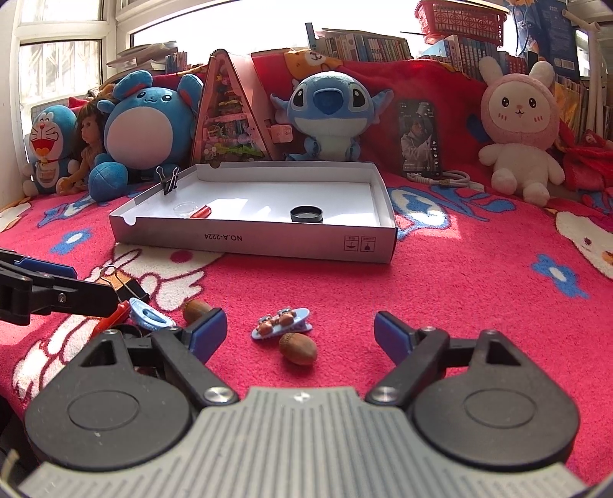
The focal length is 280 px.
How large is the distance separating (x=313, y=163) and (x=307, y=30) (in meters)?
0.344

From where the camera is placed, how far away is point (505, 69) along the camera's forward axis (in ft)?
1.369

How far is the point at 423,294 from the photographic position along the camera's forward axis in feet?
0.661

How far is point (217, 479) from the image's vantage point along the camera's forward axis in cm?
3.2

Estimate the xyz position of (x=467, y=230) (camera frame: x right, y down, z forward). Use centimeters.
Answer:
(18.9, -1.6, 29.0)

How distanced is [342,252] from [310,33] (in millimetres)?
530

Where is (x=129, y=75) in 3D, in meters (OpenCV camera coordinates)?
(-0.344, -0.335, 0.417)

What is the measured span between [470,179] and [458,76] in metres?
0.213

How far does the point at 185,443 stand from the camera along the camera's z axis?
1.52 inches

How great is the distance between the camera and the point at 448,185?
1.367ft

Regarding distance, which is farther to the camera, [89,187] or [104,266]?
[89,187]

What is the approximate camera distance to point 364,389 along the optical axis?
0.137m

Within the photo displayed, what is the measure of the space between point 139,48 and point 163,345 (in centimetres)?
79.0

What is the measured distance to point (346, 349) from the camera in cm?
16.4

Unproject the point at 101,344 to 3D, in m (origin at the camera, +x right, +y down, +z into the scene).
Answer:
(-0.064, 0.032, 0.071)

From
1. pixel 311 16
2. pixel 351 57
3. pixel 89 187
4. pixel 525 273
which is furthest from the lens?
pixel 311 16

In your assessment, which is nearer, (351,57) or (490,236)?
(490,236)

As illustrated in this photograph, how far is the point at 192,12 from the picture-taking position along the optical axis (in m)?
0.646

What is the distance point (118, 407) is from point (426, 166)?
53.8 cm

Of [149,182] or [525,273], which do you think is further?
[149,182]

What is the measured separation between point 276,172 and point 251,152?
0.087 metres

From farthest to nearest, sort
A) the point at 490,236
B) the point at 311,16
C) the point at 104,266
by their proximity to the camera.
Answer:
1. the point at 311,16
2. the point at 490,236
3. the point at 104,266

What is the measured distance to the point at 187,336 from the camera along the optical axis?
9.5 centimetres
